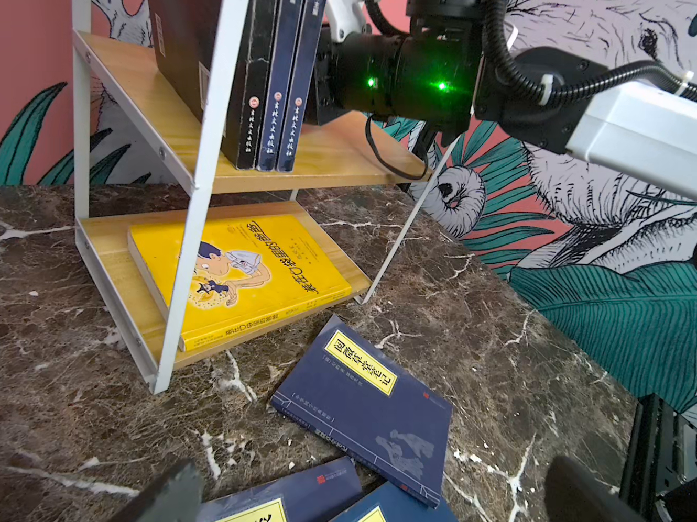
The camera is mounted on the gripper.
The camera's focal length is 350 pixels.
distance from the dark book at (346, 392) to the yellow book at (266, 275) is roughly 15.5 cm
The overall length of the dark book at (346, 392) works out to 18.5 cm.
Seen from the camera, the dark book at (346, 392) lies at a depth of 38.8 cm.
